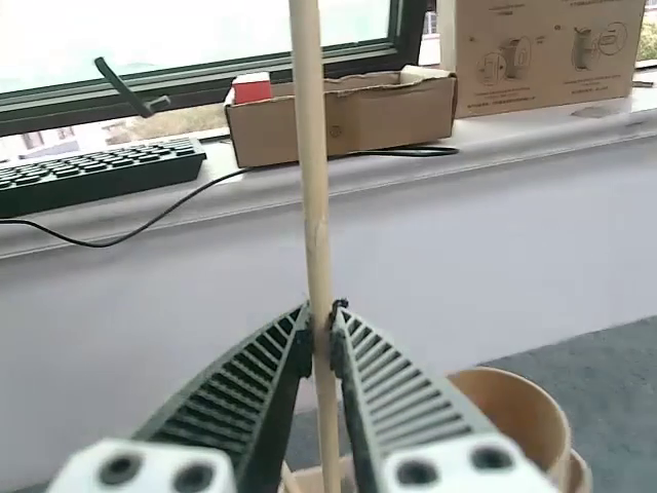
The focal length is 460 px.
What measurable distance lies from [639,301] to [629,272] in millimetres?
47

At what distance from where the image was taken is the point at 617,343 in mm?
536

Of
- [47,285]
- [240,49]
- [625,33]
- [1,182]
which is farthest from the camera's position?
[240,49]

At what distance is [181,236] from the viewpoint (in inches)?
15.83

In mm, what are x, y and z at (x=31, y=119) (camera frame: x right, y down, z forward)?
(-418, -177, 653)

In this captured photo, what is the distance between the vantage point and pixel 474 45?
0.44 metres

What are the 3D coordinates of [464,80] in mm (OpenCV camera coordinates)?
(132, -160, 452)

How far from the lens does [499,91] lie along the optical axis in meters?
0.46

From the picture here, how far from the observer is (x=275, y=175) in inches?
14.59

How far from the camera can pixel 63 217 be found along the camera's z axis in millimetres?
342

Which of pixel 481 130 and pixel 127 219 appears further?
pixel 481 130

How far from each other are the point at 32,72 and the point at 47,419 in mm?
481

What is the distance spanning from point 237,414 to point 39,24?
72.6cm

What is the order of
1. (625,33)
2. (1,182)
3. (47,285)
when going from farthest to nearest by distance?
(625,33), (47,285), (1,182)

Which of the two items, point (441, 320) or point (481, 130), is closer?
point (481, 130)

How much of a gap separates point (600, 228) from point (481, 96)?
19.6 centimetres

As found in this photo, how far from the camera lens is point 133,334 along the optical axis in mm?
427

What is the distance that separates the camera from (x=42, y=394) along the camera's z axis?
43.0cm

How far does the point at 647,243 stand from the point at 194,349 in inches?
19.90

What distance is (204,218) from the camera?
1.226 ft

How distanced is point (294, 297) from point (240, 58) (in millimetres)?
428

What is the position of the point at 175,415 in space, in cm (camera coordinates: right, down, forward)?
(-2.9, 3.2, 8.9)

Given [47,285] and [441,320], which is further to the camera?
[441,320]
